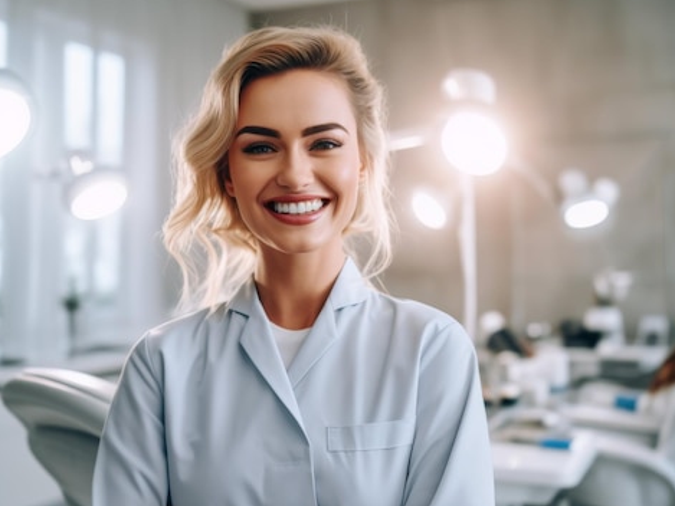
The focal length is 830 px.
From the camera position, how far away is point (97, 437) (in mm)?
1425

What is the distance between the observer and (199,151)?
3.89ft

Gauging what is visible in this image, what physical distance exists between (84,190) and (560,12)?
3.81 m

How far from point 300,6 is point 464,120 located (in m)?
3.99

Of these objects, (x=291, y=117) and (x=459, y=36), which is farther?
(x=459, y=36)

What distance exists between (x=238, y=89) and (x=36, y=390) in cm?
67

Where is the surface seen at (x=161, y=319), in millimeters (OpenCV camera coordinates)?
(-1080, 412, 5063)

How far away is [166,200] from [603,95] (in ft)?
8.91

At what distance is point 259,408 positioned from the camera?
1.12 meters

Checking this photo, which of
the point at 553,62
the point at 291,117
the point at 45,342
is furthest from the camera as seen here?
the point at 553,62

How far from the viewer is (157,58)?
4.95 metres

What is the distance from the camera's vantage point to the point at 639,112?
15.9ft

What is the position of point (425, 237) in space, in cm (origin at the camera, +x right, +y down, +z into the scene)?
(58, -10, 548)

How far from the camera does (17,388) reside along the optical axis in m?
1.47

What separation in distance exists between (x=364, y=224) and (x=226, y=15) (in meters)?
4.64

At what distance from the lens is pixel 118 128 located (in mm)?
4677

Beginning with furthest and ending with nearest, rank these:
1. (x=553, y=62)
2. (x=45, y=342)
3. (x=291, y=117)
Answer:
(x=553, y=62) → (x=45, y=342) → (x=291, y=117)

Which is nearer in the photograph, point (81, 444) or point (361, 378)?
point (361, 378)

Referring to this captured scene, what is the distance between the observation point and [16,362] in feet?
11.6

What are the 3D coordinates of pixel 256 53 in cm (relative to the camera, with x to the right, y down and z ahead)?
(-11, -28, 115)

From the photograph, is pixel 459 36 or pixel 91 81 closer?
pixel 91 81

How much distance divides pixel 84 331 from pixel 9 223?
0.67m

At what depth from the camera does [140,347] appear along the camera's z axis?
118 cm
